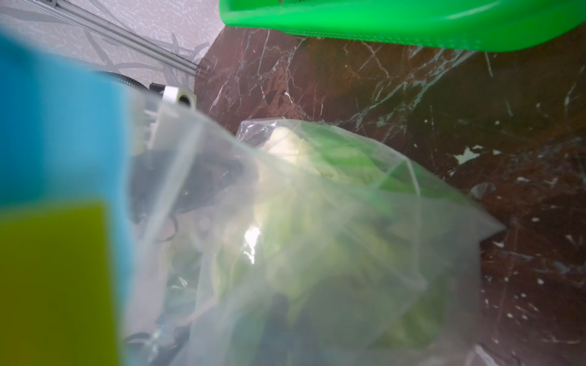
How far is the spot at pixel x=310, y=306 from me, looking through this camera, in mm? 151 mm
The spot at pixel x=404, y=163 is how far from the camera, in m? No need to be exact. 0.17 m
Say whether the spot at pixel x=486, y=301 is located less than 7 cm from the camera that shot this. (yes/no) no
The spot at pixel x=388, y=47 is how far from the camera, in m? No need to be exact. 0.19 m
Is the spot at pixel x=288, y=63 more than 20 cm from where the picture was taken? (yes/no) yes
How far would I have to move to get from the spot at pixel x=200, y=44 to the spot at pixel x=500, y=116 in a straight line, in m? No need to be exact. 0.77 m
